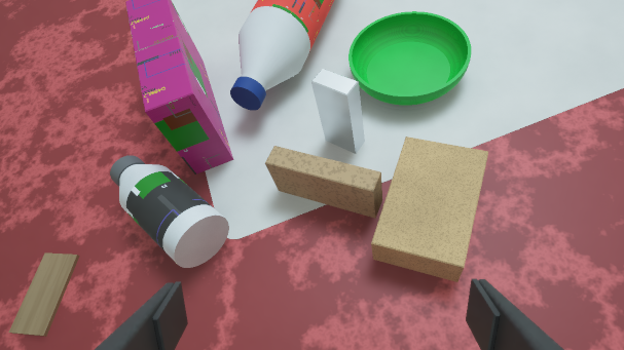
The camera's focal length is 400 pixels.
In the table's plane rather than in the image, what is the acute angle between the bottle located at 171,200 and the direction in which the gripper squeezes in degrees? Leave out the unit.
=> 43
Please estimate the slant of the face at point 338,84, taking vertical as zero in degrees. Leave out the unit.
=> 89
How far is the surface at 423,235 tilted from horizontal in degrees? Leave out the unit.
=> 0
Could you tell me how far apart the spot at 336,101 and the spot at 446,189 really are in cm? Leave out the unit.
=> 10.8
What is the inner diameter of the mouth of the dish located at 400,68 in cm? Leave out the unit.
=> 10.7
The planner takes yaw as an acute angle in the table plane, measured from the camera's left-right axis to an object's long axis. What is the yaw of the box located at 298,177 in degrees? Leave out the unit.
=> 23
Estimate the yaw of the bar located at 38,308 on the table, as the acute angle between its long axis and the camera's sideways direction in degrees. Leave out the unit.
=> 83
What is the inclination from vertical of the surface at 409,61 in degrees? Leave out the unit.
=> 90
